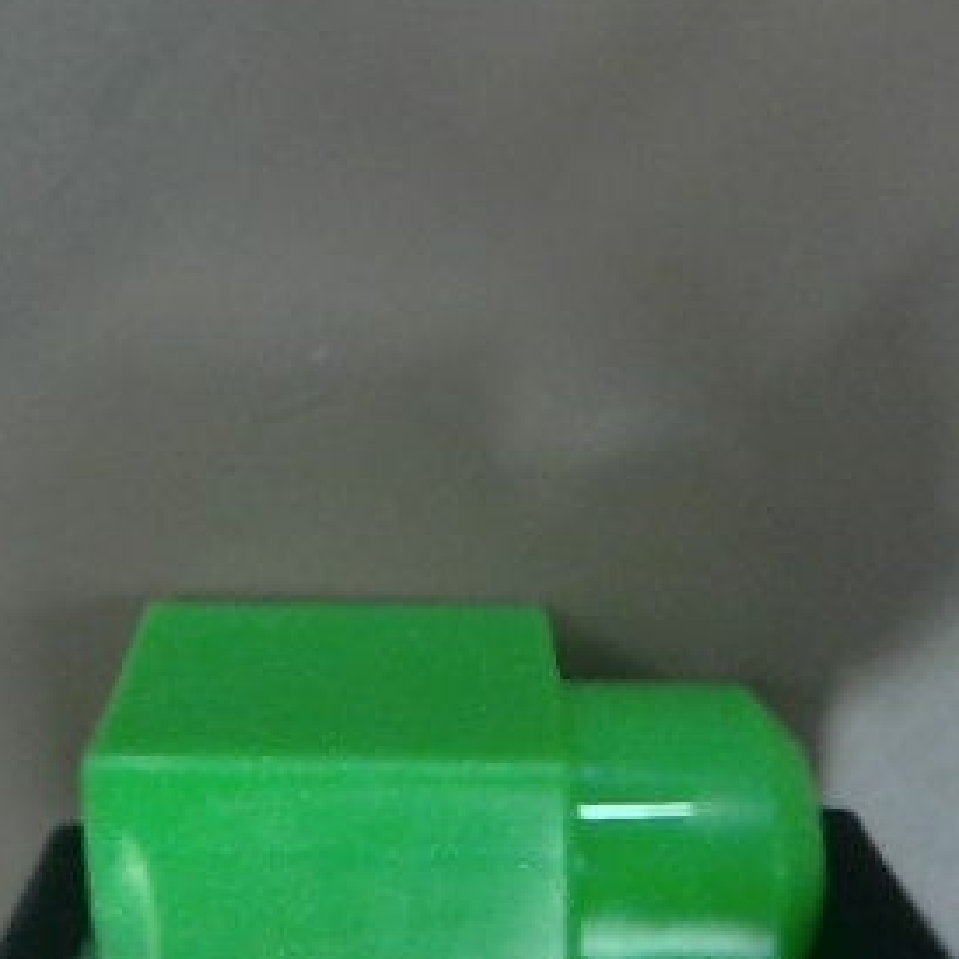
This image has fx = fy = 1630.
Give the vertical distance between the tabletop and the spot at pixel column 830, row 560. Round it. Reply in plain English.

Measured up from the tabletop, the spot at pixel column 830, row 560 is at 0.00m.

